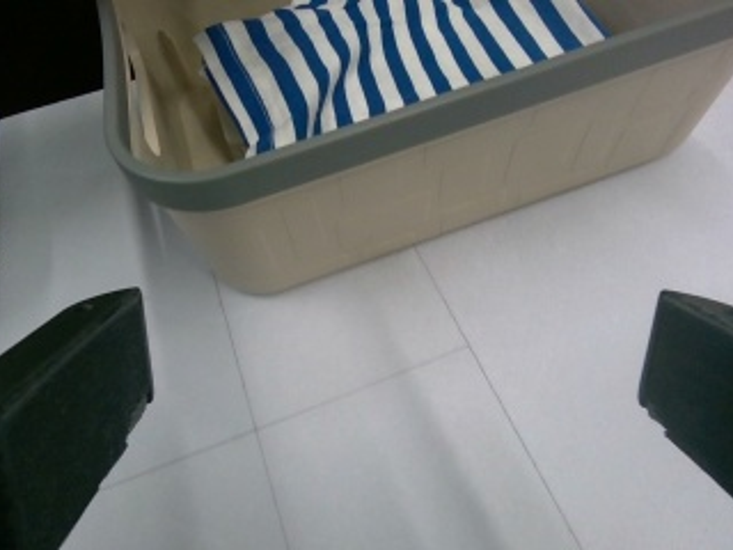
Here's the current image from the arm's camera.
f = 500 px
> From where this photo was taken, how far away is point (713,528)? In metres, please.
~0.168 meters
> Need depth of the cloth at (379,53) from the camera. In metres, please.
~0.264 meters
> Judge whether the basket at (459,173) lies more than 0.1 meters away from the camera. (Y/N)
Y
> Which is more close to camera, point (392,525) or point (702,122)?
point (392,525)
